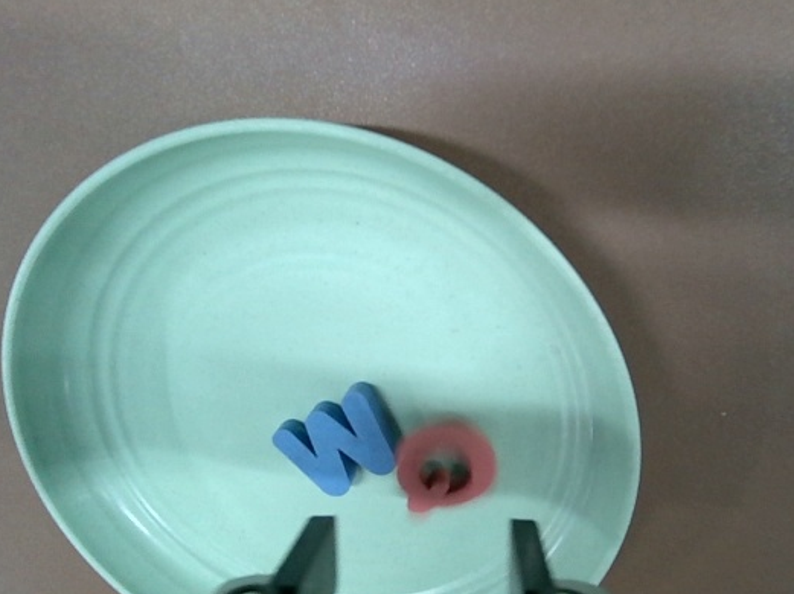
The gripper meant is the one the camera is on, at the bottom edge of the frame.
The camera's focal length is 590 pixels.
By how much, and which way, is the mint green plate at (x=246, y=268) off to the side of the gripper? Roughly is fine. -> Left 2 in.
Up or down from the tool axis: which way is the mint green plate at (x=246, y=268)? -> Up.
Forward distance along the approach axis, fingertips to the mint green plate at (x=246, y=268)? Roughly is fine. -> 1 in.
